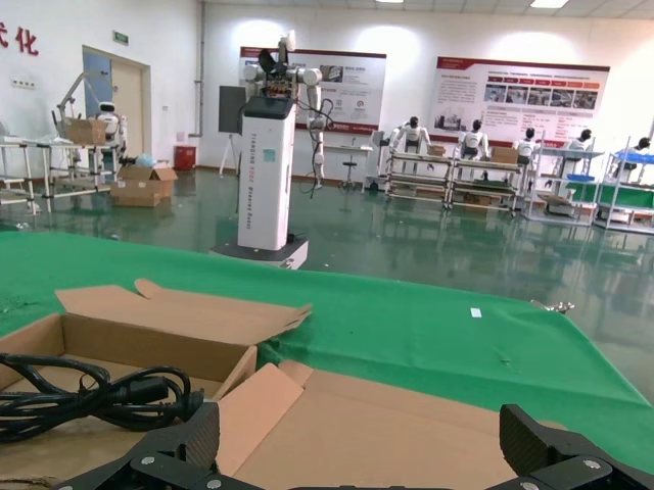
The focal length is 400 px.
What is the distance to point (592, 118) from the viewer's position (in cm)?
577.6

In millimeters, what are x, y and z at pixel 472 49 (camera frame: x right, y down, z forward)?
(2143, -2962, 5936)

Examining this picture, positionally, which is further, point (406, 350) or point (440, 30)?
point (440, 30)

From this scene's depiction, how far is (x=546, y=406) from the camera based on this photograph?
0.452 meters

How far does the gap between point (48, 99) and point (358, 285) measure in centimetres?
578.9

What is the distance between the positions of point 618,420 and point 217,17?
773.3 cm

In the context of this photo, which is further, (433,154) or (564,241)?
(433,154)

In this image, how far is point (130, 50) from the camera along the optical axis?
18.992ft

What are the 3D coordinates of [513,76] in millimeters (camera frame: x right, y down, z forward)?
(2722, -2536, 5865)

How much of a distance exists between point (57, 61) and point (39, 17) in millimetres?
476

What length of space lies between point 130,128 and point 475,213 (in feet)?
17.445

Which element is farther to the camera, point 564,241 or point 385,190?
point 385,190

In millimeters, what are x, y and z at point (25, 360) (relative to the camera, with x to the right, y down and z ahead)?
(-295, 110, 384)

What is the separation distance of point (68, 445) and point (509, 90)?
266.58 inches

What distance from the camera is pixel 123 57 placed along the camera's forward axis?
18.713 feet

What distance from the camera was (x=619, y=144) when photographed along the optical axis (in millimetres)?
5686

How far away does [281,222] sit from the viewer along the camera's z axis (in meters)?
2.656

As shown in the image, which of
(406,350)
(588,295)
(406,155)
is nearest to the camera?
(406,350)

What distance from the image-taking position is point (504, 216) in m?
5.459

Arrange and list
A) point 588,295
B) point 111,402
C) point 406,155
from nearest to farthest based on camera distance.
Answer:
point 111,402, point 588,295, point 406,155

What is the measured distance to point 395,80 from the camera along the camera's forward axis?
624.7cm

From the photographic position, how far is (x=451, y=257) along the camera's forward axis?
12.158 ft

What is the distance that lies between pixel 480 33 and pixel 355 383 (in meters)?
6.715
